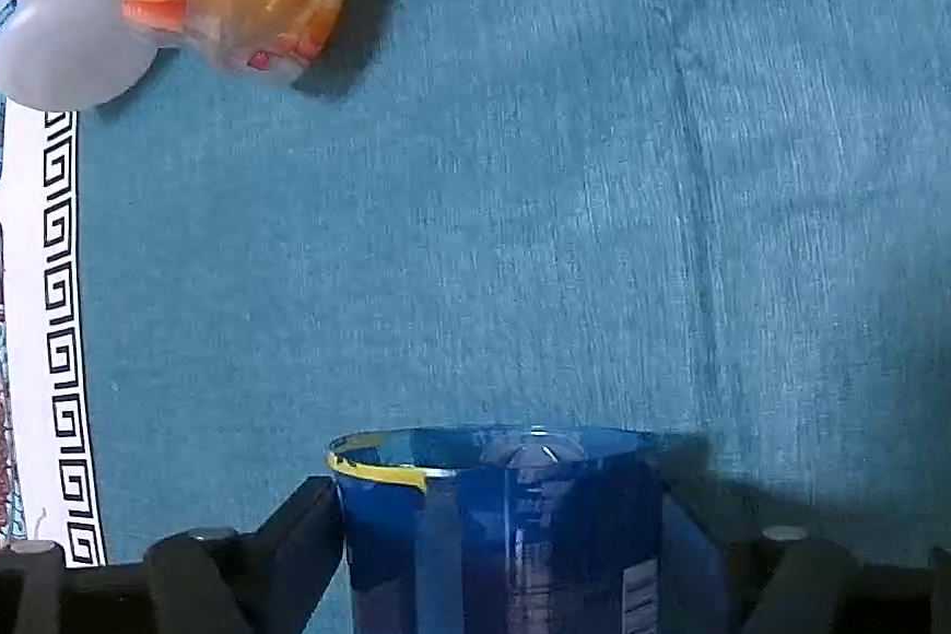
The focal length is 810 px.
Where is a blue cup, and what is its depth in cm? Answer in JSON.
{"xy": [500, 555], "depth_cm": 11.0}
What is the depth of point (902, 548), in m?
0.145
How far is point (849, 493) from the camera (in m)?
0.150
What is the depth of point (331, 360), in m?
0.212
